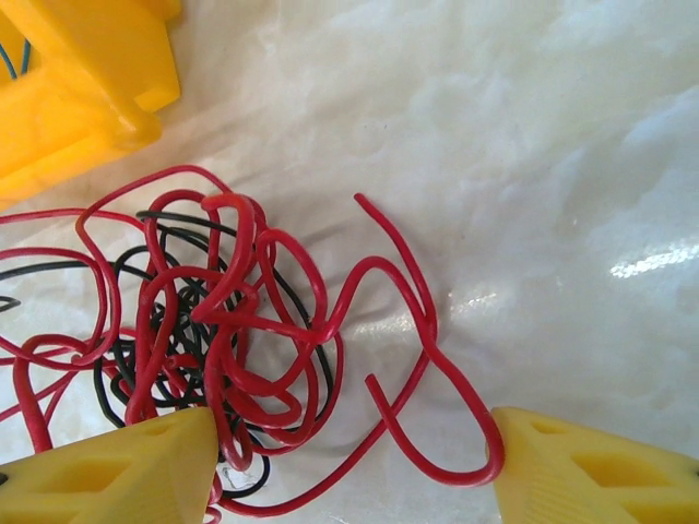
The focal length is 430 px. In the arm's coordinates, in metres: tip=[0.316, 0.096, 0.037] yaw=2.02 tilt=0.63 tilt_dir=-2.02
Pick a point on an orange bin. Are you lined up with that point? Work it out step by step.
Orange bin: at (76, 76)
Spot straight below the gripper: (388, 401)
Offset right in the image ≈ -0.065 m
Offset up in the image ≈ 0.082 m
Image right, in the arm's axes = (cos(yaw), sin(yaw)) = (cos(2.02), sin(2.02)) = (-0.434, 0.901)
Image up, in the arm's axes = (-sin(yaw), cos(yaw)) = (-0.901, -0.434)
Move = offset right * image right + offset up * image up = -0.065 * (-0.434, 0.901) + 0.082 * (-0.901, -0.434) = (-0.046, -0.094) m
New position = tip + move = (0.316, 0.096) + (-0.046, -0.094) = (0.270, 0.002) m
Distance to move = sqrt((-0.046)^2 + (-0.094)^2) = 0.105 m
Lined up (within 0.02 m)? 0.105 >= 0.02, so no
